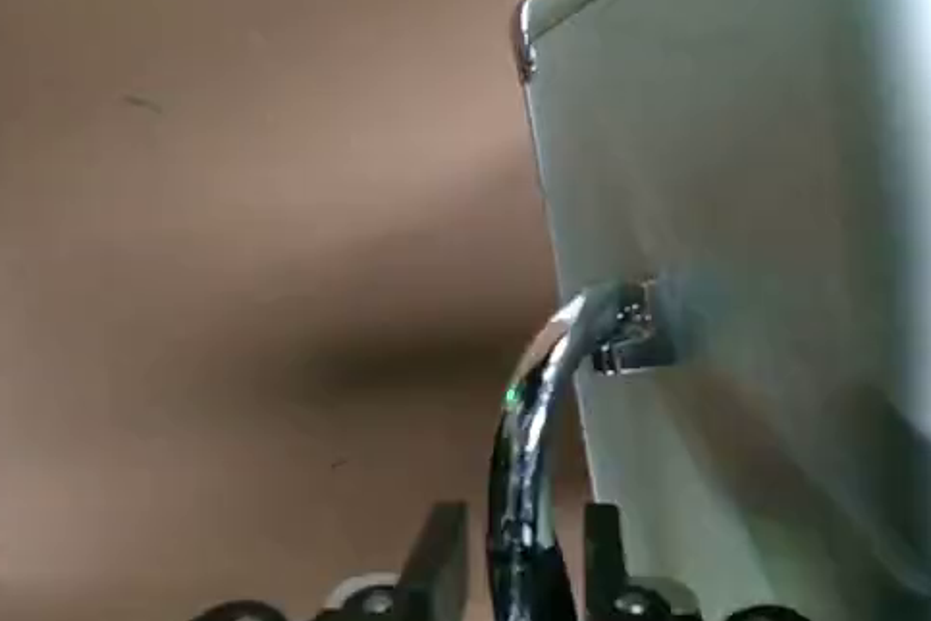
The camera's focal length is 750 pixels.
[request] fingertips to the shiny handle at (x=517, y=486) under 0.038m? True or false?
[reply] true
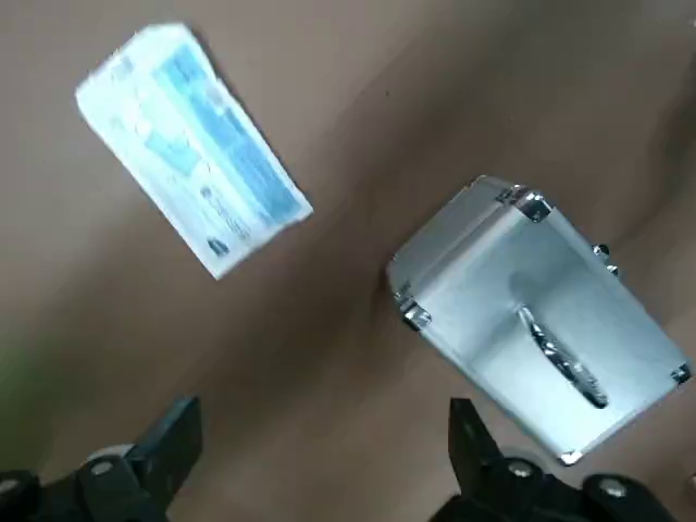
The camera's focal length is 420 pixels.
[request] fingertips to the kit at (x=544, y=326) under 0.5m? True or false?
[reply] true
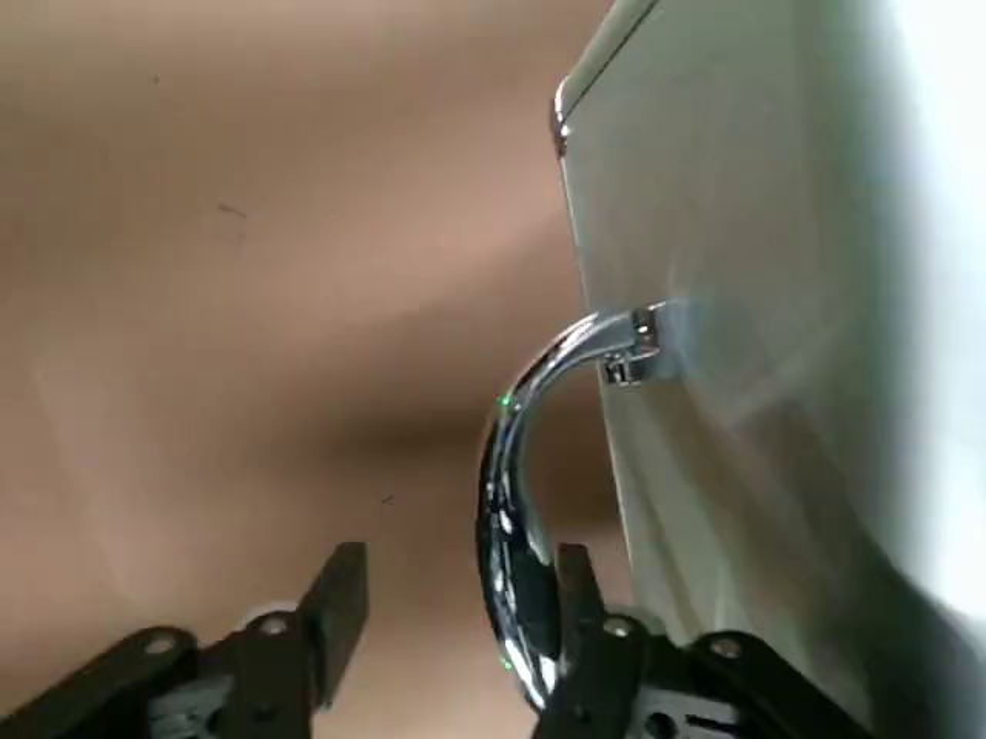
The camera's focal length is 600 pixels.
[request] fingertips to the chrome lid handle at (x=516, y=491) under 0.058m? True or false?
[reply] true
